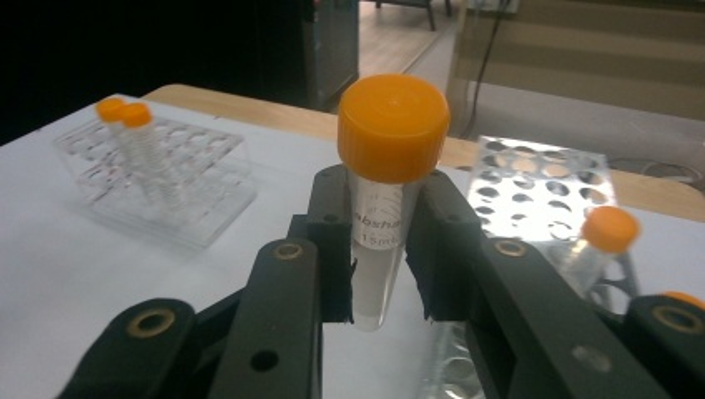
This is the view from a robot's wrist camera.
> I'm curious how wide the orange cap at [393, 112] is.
About 1.9 cm
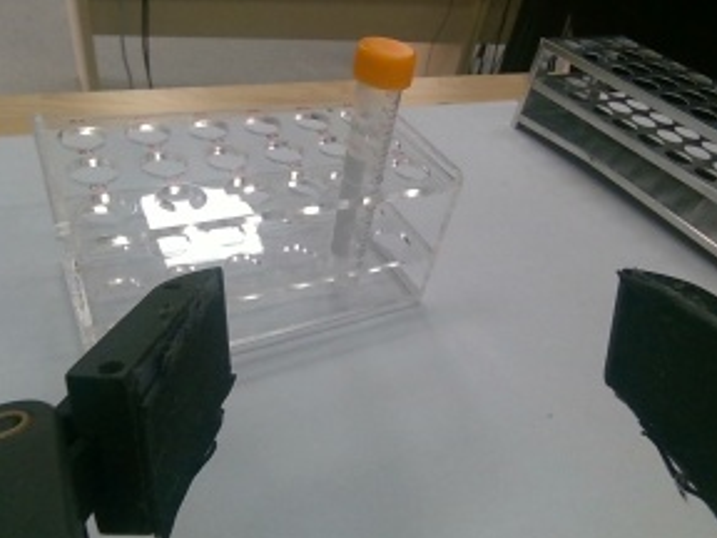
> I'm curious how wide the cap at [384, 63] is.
About 2.0 cm
